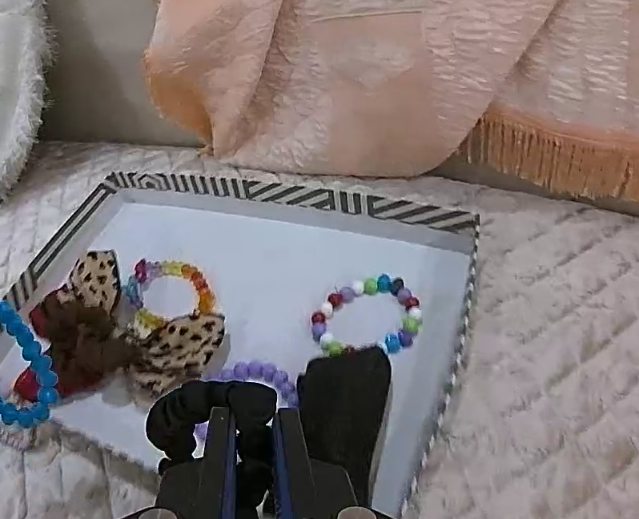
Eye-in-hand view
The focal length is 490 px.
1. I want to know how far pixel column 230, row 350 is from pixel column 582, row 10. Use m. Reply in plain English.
The straight-line distance between pixel column 230, row 350 and pixel column 582, row 10 is 0.333 meters.
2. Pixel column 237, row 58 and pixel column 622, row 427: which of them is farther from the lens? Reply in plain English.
Seen from the camera, of pixel column 237, row 58 and pixel column 622, row 427 the further one is pixel column 237, row 58.
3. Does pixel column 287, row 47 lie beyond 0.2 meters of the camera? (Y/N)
Y
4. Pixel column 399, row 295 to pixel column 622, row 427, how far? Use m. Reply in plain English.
distance from pixel column 399, row 295 to pixel column 622, row 427 is roughly 0.170 meters
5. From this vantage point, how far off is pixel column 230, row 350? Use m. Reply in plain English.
The distance between the lens and pixel column 230, row 350 is 0.315 meters.
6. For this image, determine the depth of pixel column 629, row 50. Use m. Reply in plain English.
The distance from the camera to pixel column 629, row 50 is 0.270 meters.
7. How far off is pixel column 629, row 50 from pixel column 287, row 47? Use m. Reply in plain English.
In the real scene, pixel column 287, row 47 and pixel column 629, row 50 are separated by 0.277 meters, point to point.
